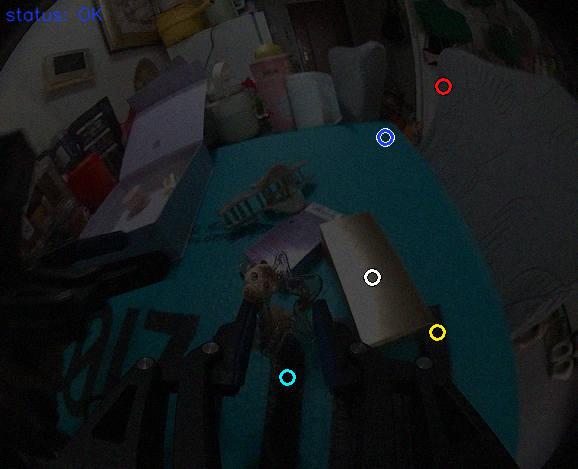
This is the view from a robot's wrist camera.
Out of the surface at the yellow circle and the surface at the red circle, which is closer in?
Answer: The surface at the yellow circle.
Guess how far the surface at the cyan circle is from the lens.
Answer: 13.4 cm.
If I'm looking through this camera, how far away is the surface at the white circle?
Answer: 13.0 cm.
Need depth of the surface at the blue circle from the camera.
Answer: 30.9 cm.
